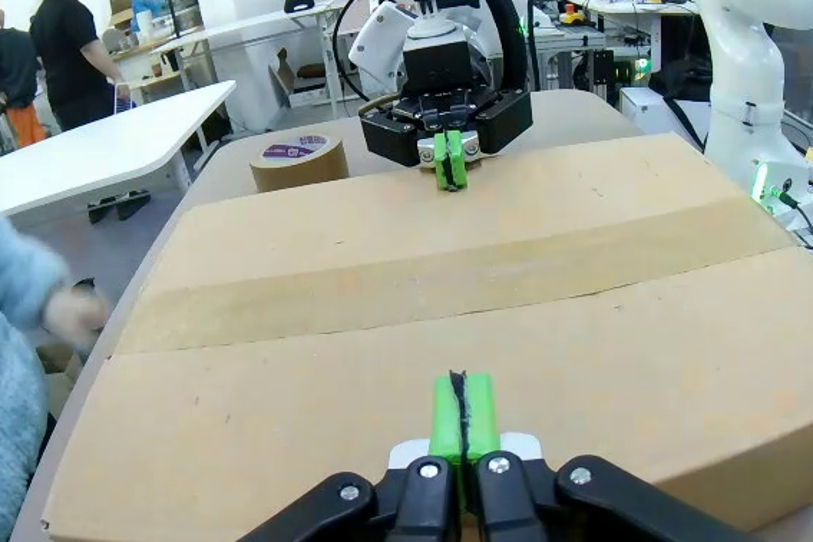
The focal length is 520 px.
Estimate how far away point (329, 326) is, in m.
0.216
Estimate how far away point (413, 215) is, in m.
0.286
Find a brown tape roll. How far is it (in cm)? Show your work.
Location: (297, 162)
Opposite edges: (250, 168), (344, 152)
Apparent size = √((344 − 250)² + (168 − 152)²) = 95 px
True size ≈ 10.6 cm
Depth = focal length × true size ÷ apparent size = 520 × 10.6 ÷ 95 = 58.0 cm
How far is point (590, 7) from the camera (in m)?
1.977
